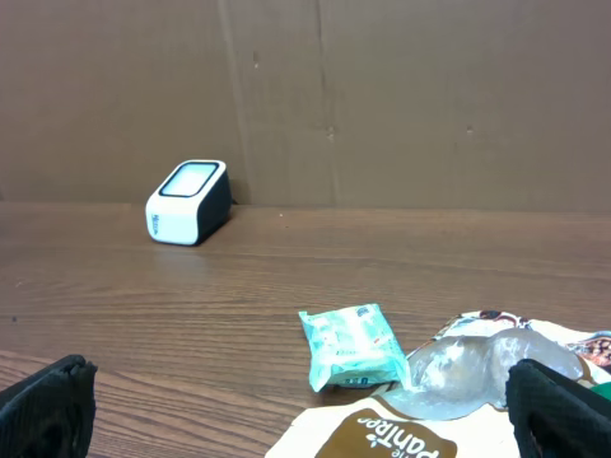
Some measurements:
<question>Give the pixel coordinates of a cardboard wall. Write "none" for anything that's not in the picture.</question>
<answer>(416, 88)</answer>
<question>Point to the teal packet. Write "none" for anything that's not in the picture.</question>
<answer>(349, 345)</answer>
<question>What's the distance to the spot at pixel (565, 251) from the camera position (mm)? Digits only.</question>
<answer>476</answer>
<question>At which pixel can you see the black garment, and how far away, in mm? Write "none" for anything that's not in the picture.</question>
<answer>none</answer>
